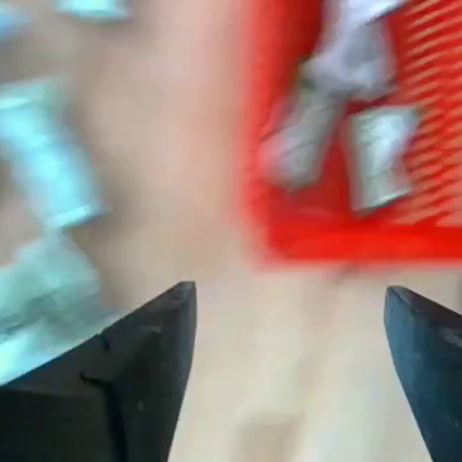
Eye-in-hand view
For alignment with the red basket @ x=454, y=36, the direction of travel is right.
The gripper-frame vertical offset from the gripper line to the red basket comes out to 7.7 cm up.
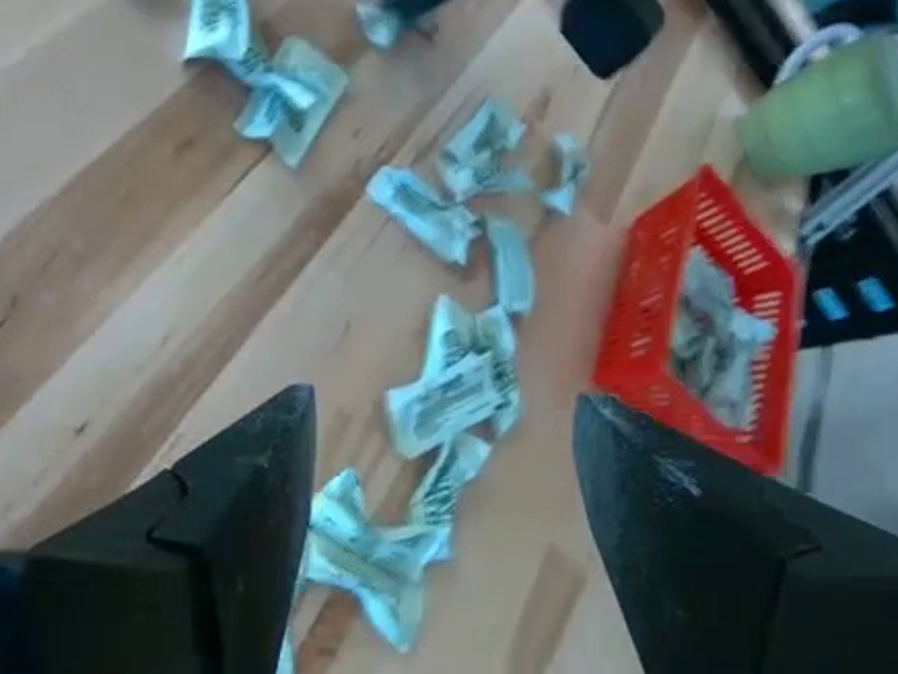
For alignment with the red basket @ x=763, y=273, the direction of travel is right.
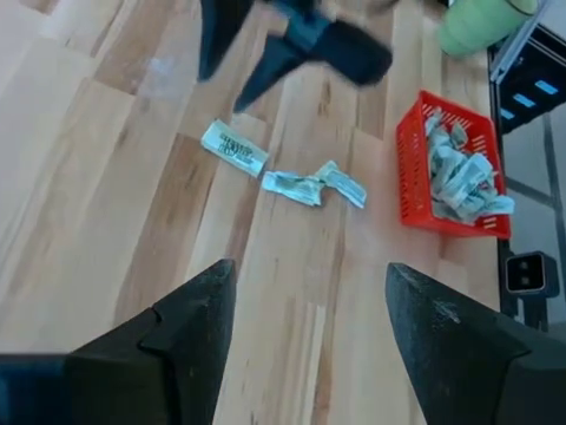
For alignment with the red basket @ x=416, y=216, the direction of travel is right.
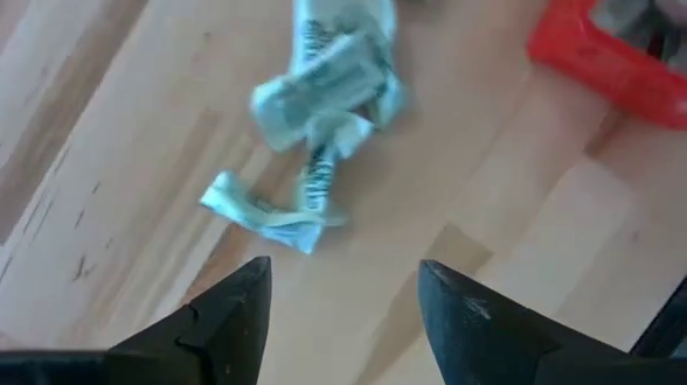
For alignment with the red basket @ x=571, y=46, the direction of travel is right.
